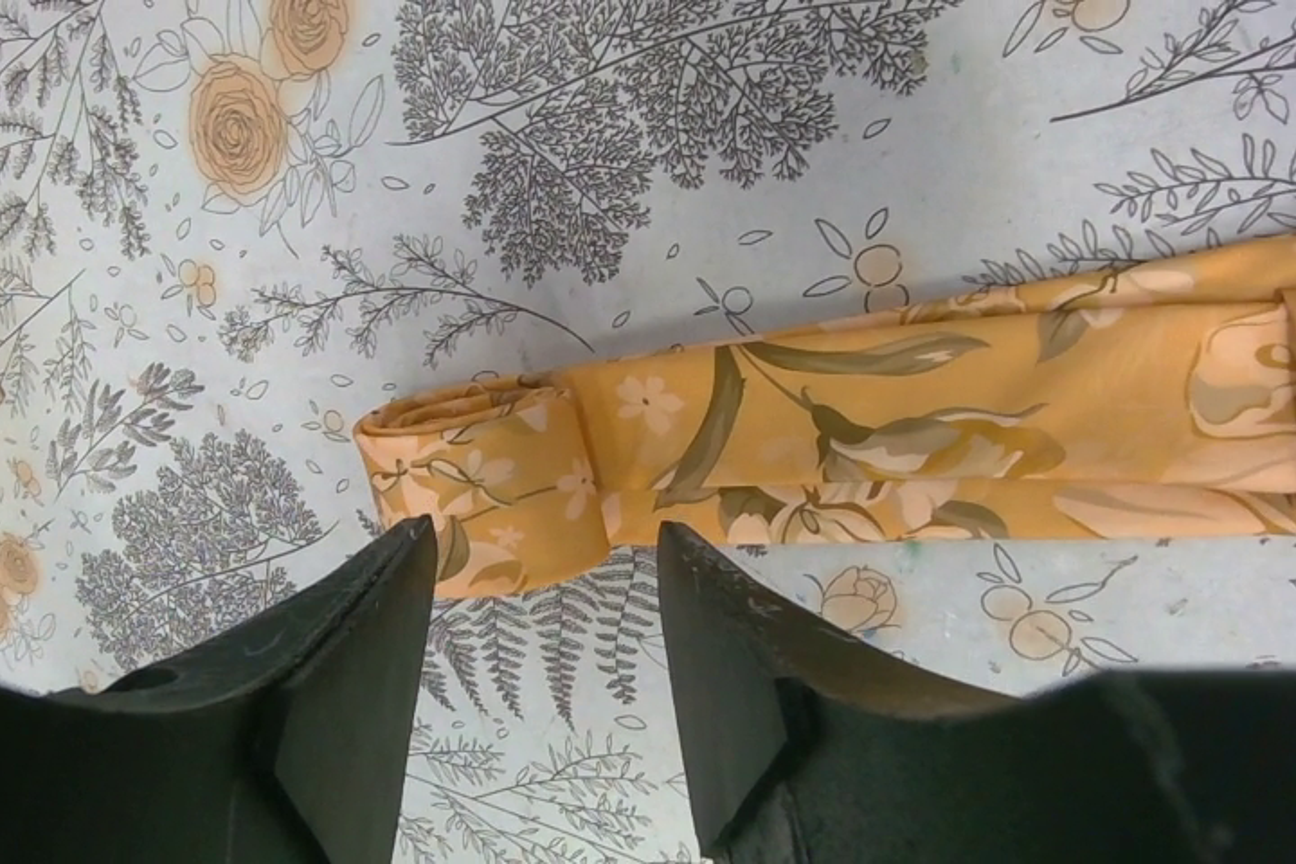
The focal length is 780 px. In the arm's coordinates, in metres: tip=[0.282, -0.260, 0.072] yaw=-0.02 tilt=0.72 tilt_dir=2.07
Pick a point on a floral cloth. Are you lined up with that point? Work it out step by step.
Floral cloth: pixel (1079, 405)
Where the gripper would land if lowered straight down: (627, 463)
Error right in the image ≈ 0.095 m
Error up in the image ≈ 0.024 m
Image right, in the arm's axes = (cos(yaw), sin(yaw)) = (cos(-0.02), sin(-0.02)) = (1.000, -0.020)
Image up, in the arm's axes = (-sin(yaw), cos(yaw)) = (0.020, 1.000)
Move = error right * image right + error up * image up = 0.095 * (1.000, -0.020) + 0.024 * (0.020, 1.000) = (0.095, 0.022) m
New position = tip + move = (0.282, -0.260) + (0.095, 0.022) = (0.377, -0.238) m
Length of the move = sqrt(0.095^2 + 0.022^2) = 0.098 m
Lined up (within 0.02 m)? 0.098 >= 0.02, so no
